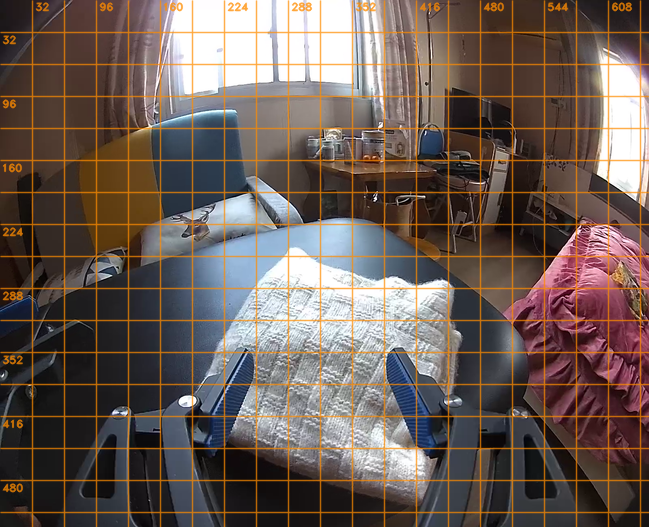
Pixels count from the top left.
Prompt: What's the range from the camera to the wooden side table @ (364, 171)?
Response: 987 mm

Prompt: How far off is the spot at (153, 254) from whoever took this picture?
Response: 716 mm

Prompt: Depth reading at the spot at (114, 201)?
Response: 715 mm

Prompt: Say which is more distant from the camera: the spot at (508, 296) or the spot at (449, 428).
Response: the spot at (508, 296)

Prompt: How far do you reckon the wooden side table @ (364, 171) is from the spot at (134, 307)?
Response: 970 mm

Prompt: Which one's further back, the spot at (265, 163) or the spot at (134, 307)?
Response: the spot at (265, 163)

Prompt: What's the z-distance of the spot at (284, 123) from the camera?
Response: 1128 mm

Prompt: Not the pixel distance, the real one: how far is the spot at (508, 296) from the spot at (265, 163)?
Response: 1595 mm

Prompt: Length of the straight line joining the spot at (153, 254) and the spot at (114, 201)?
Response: 341 mm

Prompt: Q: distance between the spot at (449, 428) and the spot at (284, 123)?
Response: 1406 mm

